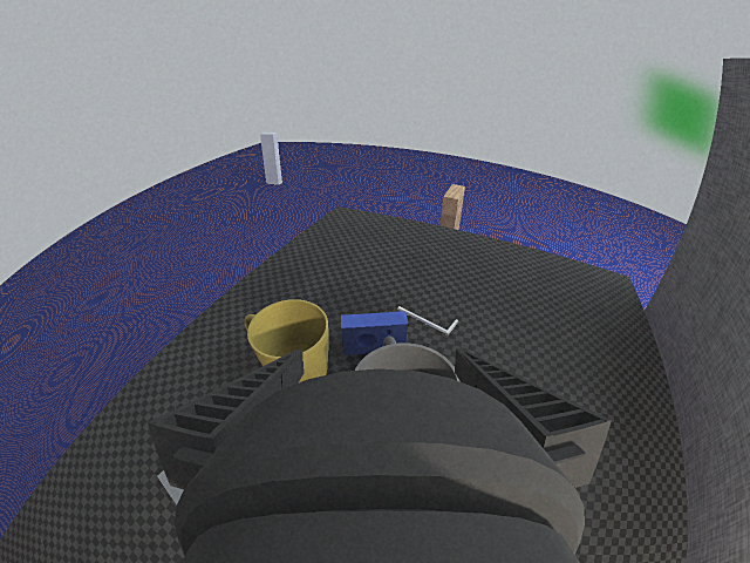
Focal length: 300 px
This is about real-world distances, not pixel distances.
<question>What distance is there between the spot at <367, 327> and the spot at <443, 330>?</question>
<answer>4.7 inches</answer>
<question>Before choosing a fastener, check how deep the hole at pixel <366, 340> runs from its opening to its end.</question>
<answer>0.7 inches</answer>
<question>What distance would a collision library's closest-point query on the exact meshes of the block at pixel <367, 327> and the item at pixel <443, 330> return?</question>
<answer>1.7 inches</answer>
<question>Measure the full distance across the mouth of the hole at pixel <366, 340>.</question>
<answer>1.0 inches</answer>
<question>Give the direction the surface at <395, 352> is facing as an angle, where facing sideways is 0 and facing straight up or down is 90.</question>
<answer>1 degree</answer>
